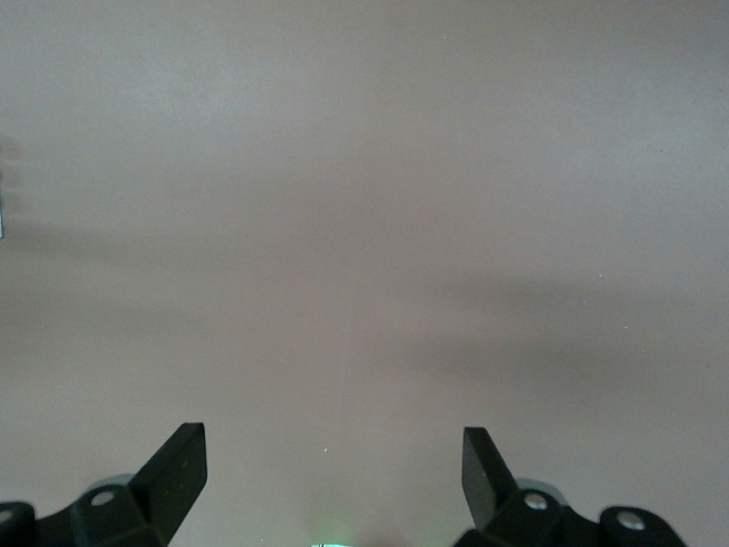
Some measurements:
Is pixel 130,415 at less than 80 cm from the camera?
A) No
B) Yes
B)
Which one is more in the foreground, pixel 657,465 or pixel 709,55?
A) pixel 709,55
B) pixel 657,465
A)
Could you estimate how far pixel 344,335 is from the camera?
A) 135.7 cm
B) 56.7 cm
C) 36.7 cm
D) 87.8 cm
B)
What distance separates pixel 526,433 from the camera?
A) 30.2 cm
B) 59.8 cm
B)
